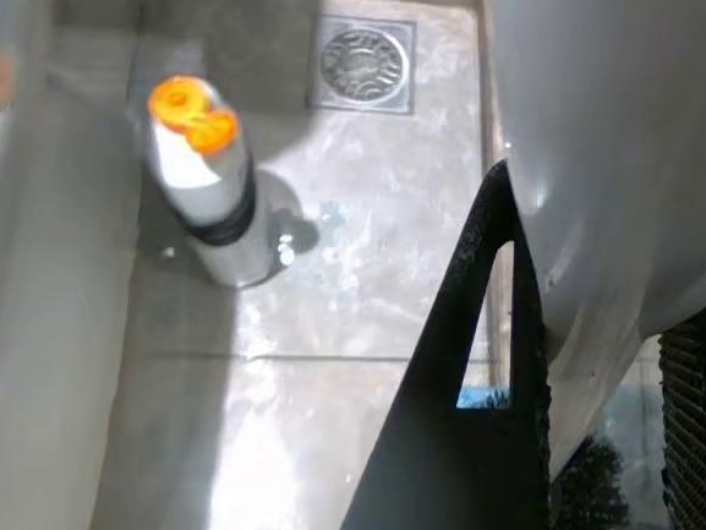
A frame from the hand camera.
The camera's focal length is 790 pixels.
please estimate depth for the floor drain near (361, 63)
I need it in centimetres. Return JSON.
Answer:
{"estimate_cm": 78.2}
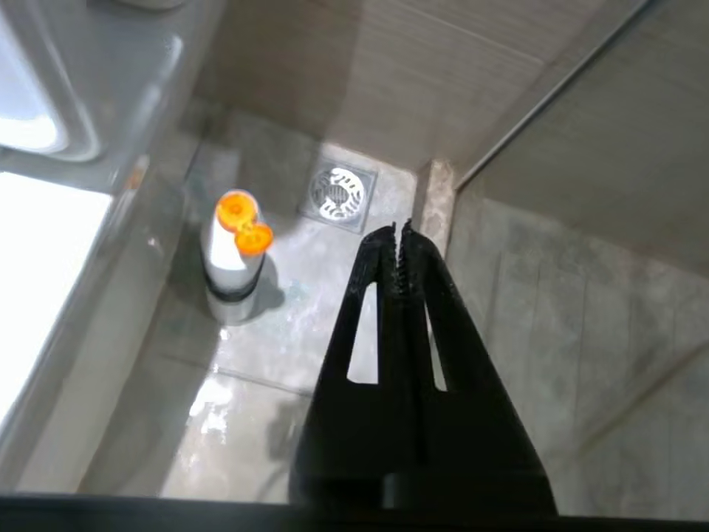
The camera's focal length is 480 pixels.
please estimate depth for the spot at (698, 494)
I need it in centimetres. Return JSON.
Answer:
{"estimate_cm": 68.7}
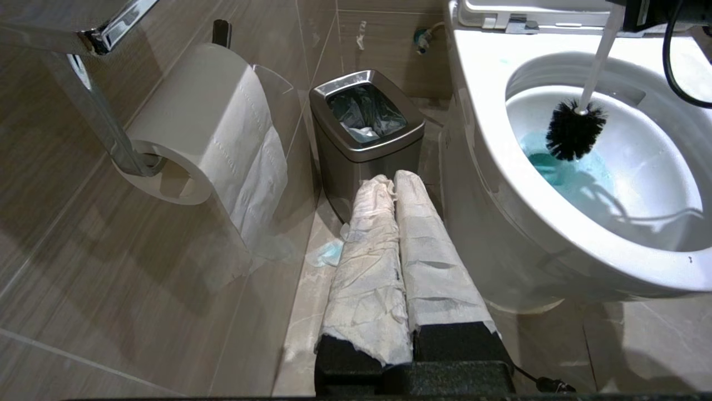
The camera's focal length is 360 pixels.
please estimate depth for the bin near (364, 119)
I need it in centimetres. Return JSON.
Answer:
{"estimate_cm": 82.2}
